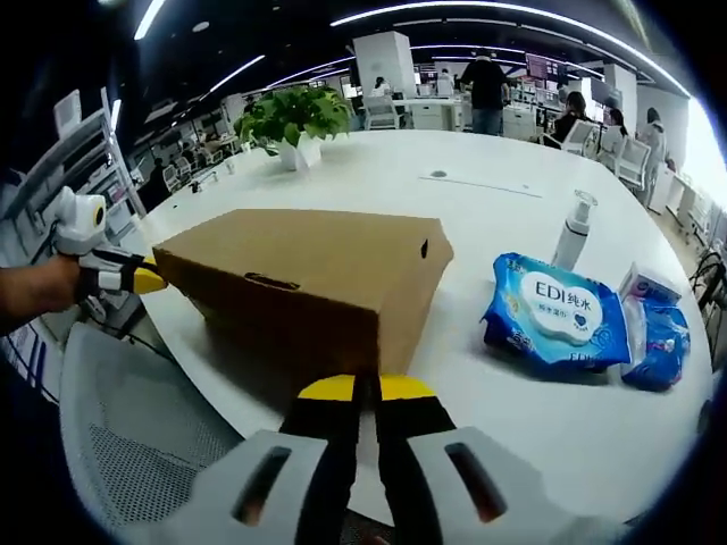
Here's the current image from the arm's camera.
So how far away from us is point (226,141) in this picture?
449.3cm
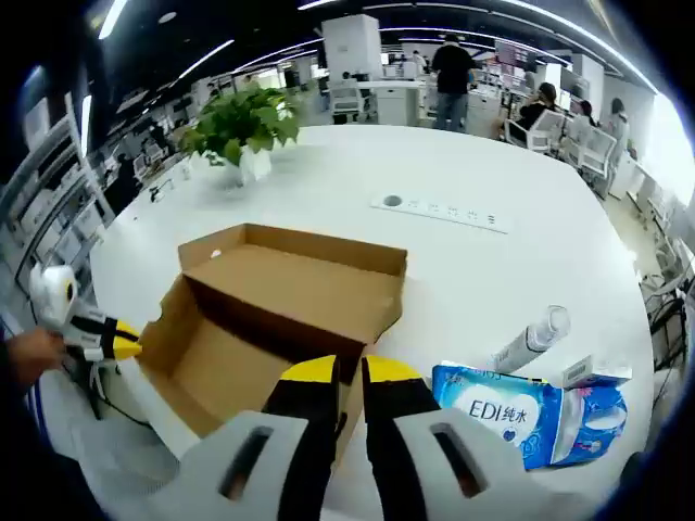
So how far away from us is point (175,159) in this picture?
374.4cm
